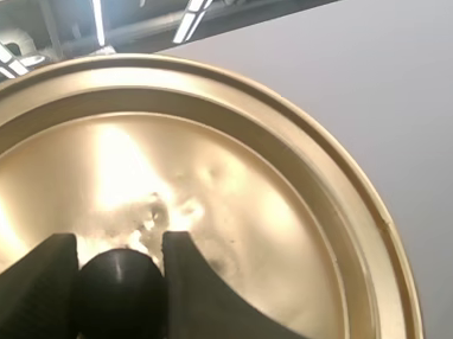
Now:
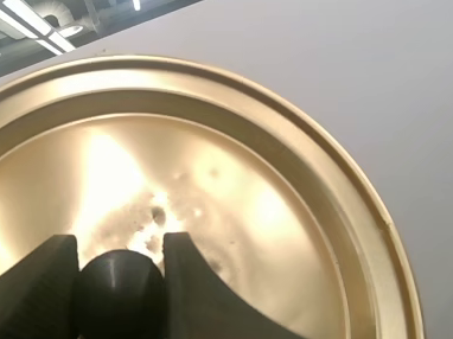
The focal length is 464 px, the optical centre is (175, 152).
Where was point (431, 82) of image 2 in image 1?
[388, 147]
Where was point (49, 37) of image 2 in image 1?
[9, 64]
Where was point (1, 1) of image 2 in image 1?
out of view
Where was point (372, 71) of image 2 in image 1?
[332, 133]
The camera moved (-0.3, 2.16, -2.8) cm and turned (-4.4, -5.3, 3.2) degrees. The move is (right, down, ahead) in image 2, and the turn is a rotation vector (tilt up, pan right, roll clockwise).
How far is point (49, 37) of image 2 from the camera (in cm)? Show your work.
In image 1: (9, 64)
Lens distortion: small
Corrected for the turn = (9, 64) rotated by (4.4, 5.3, -3.2) degrees = (48, 38)
Parallax in x = 48 - 49 = -1 px, too small to triangulate
Estimated depth ≈ 397.0 cm
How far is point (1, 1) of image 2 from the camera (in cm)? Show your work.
In image 1: out of view, so can't triangulate
Estimated depth ≈ 325.5 cm
